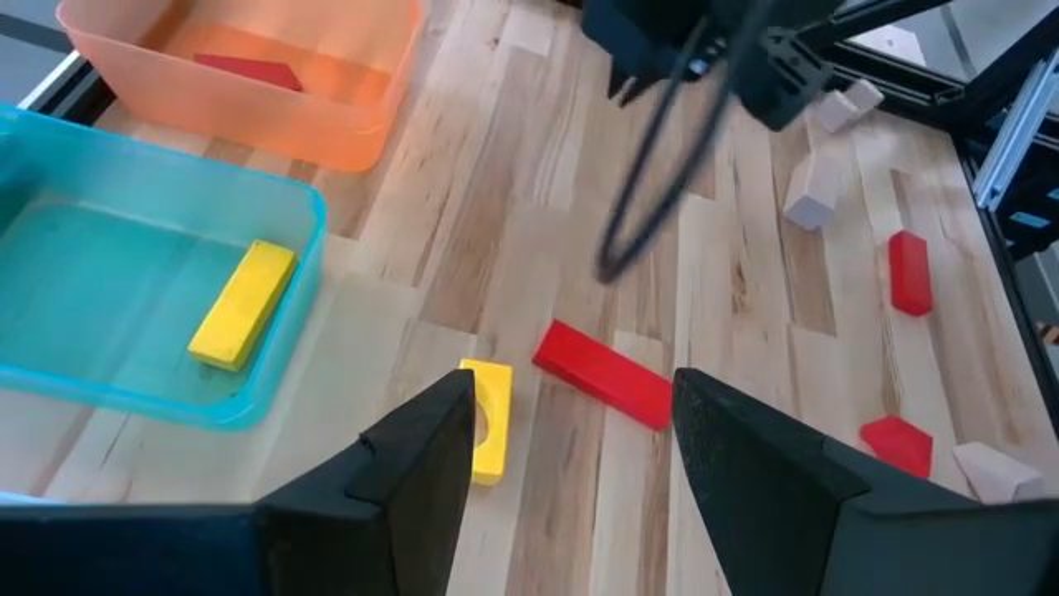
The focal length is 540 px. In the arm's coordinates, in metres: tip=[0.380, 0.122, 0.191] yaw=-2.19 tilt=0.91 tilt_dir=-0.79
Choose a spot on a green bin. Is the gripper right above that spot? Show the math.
Green bin: pixel (149, 298)
Spot straight below the gripper: (470, 534)
Error right in the picture ≈ -0.189 m
Error up in the picture ≈ 0.115 m
Picture right, in the arm's axes = (cos(yaw), sin(yaw)) = (cos(-2.19), sin(-2.19)) = (-0.580, -0.814)
Picture up, in the arm's axes = (-sin(yaw), cos(yaw)) = (0.814, -0.580)
Move = error right × picture right + error up × picture up = -0.189 × (-0.580, -0.814) + 0.115 × (0.814, -0.580) = (0.203, 0.087) m
Goal = tip + move = (0.380, 0.122) + (0.203, 0.087) = (0.583, 0.209) m
Distance to move = √(0.203² + 0.087²) = 0.221 m
Lined up (within 0.02 m)? 0.221 ≥ 0.02, so no
